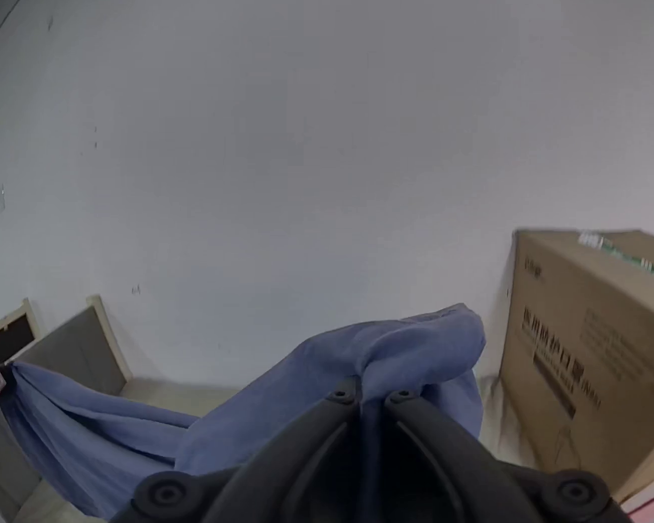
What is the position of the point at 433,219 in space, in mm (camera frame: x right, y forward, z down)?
(275, 698, -111)

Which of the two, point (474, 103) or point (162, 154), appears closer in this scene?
point (474, 103)

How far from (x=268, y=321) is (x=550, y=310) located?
77.0 centimetres

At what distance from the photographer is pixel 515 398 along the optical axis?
653 millimetres

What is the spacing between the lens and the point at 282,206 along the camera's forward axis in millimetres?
746

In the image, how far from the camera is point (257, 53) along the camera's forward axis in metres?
0.627

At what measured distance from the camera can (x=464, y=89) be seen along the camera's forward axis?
1.898 feet

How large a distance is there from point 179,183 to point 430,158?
2.331 ft

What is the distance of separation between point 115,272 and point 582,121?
1.638 m

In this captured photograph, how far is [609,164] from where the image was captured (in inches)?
20.85

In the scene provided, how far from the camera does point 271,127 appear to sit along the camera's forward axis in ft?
2.255

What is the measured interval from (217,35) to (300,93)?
338 mm

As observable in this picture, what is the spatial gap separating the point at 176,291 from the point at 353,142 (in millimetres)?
722

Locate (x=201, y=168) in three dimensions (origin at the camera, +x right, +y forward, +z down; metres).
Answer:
(-0.363, 0.747, -0.261)

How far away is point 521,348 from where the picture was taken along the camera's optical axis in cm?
64.9

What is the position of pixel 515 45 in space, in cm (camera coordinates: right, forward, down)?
(48.1, 50.2, -59.1)

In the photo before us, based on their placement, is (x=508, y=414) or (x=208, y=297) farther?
(x=208, y=297)

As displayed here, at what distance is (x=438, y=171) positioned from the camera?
2.161ft

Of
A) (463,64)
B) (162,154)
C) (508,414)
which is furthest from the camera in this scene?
(162,154)

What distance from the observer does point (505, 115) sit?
0.577 m

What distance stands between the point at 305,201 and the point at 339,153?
0.151m

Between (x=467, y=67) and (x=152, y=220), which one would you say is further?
(x=152, y=220)

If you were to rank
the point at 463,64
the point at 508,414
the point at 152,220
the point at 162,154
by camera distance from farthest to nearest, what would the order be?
the point at 152,220 → the point at 162,154 → the point at 508,414 → the point at 463,64
